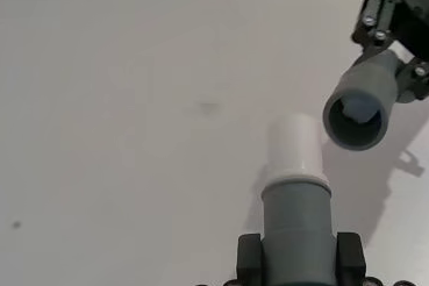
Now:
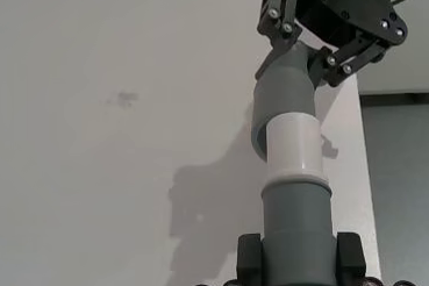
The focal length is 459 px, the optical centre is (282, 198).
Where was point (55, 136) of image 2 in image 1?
[147, 139]
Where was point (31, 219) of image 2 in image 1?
[122, 214]
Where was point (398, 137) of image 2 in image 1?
out of view
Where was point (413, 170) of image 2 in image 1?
out of view
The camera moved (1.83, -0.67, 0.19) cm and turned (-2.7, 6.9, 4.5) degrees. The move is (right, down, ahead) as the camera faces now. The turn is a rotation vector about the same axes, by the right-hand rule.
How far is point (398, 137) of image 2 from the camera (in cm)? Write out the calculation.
In image 1: out of view, so can't triangulate
Estimated depth ≈ 141.4 cm
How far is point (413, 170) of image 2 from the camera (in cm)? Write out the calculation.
In image 1: out of view, so can't triangulate
Estimated depth ≈ 134.3 cm
